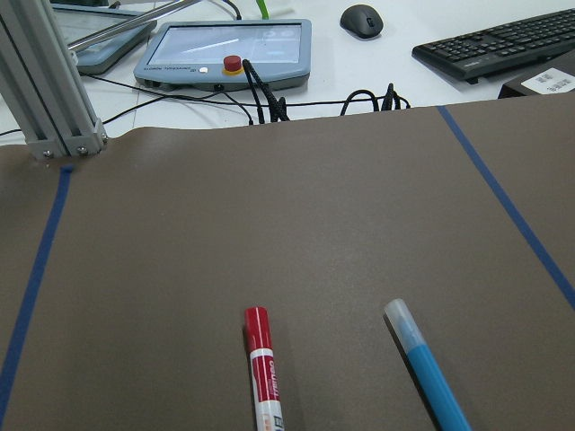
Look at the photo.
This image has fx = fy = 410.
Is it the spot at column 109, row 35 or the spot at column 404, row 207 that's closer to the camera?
the spot at column 404, row 207
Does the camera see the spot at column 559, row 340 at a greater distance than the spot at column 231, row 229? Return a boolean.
false
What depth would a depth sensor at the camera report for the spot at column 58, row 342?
289 mm
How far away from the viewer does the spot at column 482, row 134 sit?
440 mm
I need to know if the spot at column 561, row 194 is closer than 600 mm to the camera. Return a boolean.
true
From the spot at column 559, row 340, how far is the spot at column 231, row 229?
256 mm
